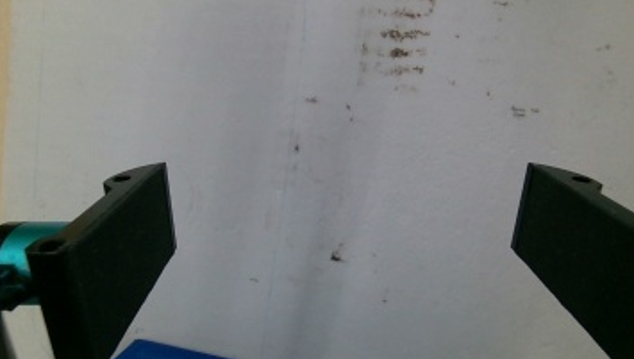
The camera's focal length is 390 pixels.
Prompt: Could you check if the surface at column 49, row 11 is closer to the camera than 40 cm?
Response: Yes

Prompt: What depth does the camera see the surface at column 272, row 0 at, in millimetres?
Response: 241 mm

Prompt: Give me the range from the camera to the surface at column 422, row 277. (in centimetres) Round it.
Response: 25 cm

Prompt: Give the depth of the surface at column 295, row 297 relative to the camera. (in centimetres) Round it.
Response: 26 cm

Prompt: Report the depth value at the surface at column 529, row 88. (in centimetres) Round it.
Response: 23 cm

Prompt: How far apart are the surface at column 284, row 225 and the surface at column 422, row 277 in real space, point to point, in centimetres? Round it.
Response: 10 cm

